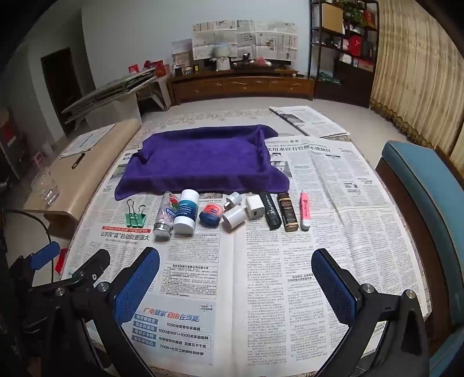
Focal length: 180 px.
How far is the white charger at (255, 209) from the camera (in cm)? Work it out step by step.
Real size ~ 4.0 cm
Opposite edges: (252, 195), (258, 218)
Size in the image = sqrt((258 - 252)**2 + (218 - 195)**2) = 24 px
Distance = focal length * real size / size in the image = 180 * 4.0 / 24 = 30.0 cm
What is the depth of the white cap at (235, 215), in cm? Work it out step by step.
Real size ~ 3.5 cm
Opposite edges: (226, 222), (244, 210)
Size in the image = sqrt((244 - 226)**2 + (222 - 210)**2) = 22 px
Distance = focal length * real size / size in the image = 180 * 3.5 / 22 = 28.6 cm
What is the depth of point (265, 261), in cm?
25.3
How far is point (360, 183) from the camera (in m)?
0.350
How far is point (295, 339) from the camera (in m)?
0.170
